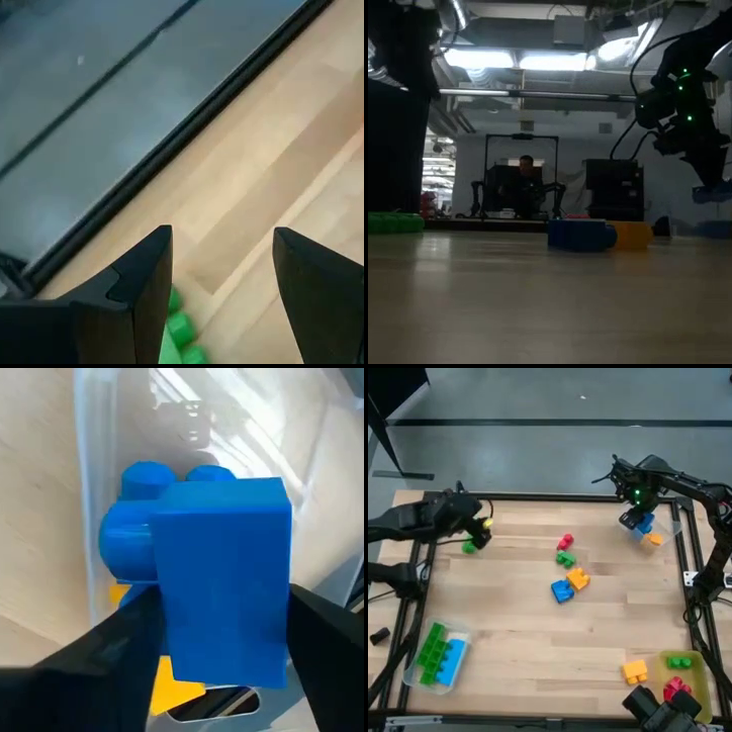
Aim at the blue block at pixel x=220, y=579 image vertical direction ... Up.
